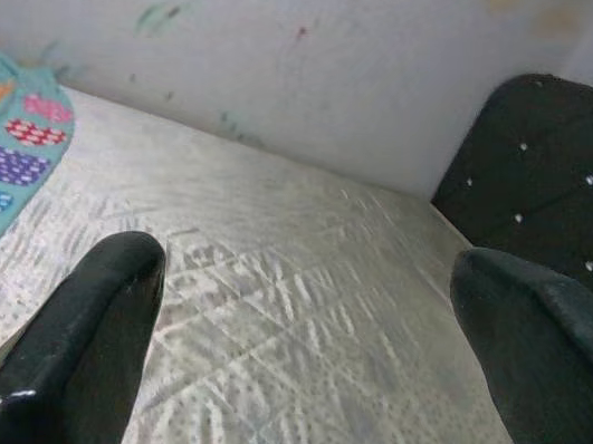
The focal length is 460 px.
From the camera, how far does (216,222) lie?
3.176 ft

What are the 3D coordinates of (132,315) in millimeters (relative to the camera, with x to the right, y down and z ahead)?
(-29, 17, 79)

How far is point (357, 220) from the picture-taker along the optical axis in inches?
51.97

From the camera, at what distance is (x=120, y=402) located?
0.075m

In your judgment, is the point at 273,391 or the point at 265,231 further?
the point at 265,231

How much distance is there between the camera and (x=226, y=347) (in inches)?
25.53

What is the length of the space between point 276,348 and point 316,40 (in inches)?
43.35

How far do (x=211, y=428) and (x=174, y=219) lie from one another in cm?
48.9

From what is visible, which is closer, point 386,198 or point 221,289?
point 221,289

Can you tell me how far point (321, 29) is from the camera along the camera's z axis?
4.770 ft

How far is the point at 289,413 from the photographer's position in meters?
0.585

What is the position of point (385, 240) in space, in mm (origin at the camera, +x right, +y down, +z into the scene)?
(249, 52, 1275)

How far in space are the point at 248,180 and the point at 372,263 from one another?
416mm

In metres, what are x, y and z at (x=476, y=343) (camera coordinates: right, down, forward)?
(0.037, 0.025, 0.094)

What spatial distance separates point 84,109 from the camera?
1244 mm

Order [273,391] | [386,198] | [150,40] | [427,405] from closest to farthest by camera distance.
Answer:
[273,391], [427,405], [150,40], [386,198]

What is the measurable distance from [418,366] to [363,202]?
75.2cm

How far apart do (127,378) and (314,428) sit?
0.557 m

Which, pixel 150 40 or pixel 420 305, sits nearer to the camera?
pixel 420 305

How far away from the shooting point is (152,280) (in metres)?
0.088

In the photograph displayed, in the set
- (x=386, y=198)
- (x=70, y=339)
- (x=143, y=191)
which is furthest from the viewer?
(x=386, y=198)

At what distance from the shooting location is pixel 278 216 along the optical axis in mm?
1128

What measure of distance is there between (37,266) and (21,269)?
0.073 feet
